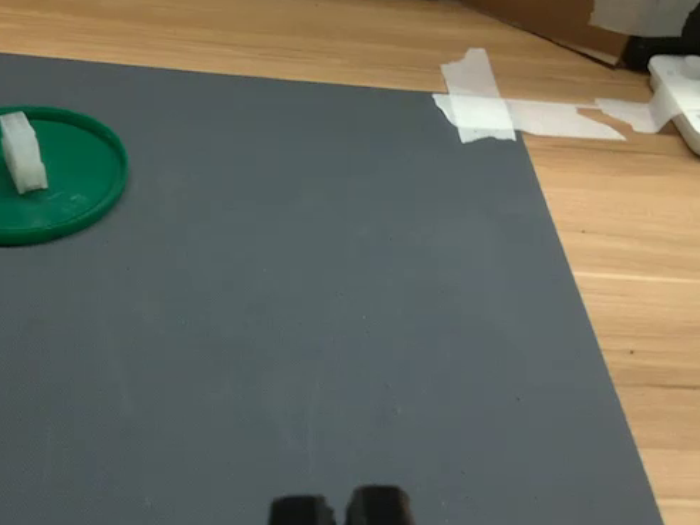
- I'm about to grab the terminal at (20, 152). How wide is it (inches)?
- 0.6 in
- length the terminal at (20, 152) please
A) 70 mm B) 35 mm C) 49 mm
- B)
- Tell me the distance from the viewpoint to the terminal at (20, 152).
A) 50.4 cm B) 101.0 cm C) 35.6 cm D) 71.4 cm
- C)
